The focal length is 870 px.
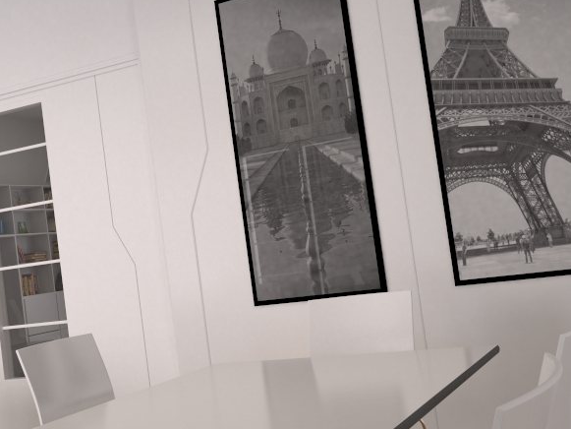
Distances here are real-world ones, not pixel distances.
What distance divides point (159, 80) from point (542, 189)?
2.28 meters

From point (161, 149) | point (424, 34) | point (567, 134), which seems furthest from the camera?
point (161, 149)

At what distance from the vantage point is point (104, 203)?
18.3ft

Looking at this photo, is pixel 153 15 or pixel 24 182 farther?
pixel 24 182

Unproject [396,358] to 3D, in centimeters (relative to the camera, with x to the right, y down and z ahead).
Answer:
(41, 53, 325)

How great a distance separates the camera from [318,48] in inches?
188

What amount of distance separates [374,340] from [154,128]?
2.15 metres

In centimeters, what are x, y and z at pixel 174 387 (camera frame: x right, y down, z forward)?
(-41, 64, 320)

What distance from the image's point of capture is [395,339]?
371cm

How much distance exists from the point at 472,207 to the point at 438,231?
21 cm

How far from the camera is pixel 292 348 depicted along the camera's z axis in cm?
488

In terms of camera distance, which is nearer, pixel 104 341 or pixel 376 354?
pixel 376 354

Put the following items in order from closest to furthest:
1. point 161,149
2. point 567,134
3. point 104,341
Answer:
point 567,134 → point 161,149 → point 104,341

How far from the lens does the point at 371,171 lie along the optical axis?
4.68m

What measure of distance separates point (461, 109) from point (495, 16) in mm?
483

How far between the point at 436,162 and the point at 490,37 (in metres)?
0.67

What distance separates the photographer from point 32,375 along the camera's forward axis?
326cm

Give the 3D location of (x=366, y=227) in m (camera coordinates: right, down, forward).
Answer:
(0.43, 0.07, 4.68)

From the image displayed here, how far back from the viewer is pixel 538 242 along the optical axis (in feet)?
14.2

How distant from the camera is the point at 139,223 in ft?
17.9

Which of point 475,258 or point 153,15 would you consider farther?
point 153,15

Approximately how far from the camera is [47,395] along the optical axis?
10.8 feet

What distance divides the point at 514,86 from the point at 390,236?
38.5 inches
